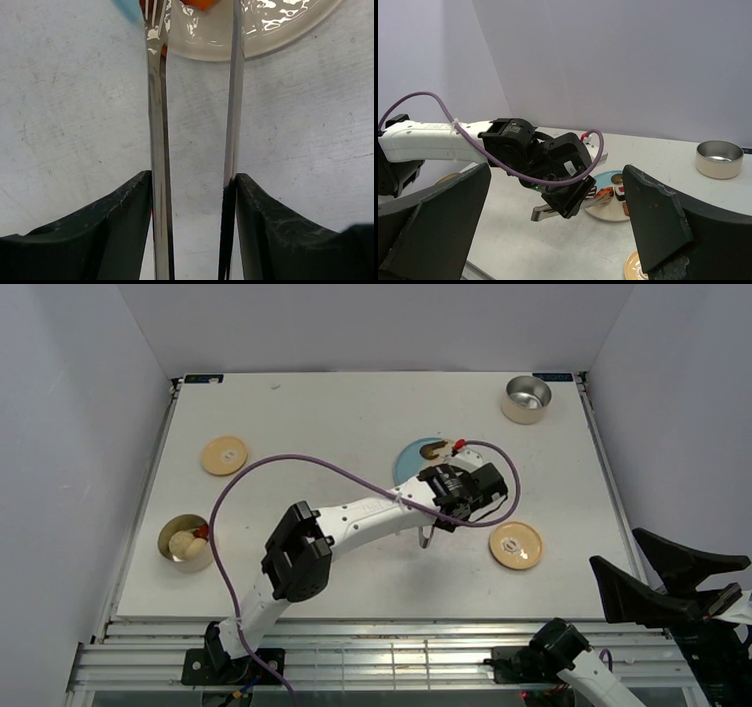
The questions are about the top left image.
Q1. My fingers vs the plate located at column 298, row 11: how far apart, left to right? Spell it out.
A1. seven centimetres right

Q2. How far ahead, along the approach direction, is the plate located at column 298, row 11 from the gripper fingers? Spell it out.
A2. eleven centimetres

